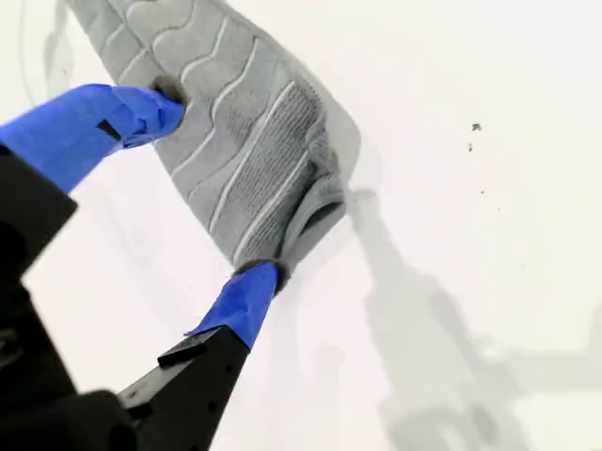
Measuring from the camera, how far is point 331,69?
0.652ft

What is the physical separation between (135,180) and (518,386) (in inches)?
10.07

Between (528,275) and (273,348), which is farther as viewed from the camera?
(273,348)

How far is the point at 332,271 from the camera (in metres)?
0.233

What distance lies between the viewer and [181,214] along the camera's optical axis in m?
0.279

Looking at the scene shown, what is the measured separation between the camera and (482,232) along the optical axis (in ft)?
0.619

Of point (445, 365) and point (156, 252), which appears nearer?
point (445, 365)

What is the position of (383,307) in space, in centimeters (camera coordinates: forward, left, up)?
(22.1, -4.1, -4.3)

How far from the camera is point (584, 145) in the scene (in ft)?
0.530

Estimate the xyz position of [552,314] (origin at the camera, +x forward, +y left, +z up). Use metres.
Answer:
(0.179, -0.104, -0.038)

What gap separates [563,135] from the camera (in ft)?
0.539

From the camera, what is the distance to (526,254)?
0.181 metres

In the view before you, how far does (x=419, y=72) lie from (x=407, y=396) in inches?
6.26

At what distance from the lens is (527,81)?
16.4 centimetres

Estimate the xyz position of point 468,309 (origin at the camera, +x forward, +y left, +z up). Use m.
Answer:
(0.198, -0.076, -0.039)

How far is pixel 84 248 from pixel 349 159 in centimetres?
25.7

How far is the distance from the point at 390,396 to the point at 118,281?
0.231 metres

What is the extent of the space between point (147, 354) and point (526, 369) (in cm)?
27.3

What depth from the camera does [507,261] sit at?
0.185 meters

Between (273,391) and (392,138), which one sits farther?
(273,391)

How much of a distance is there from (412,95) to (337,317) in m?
0.123
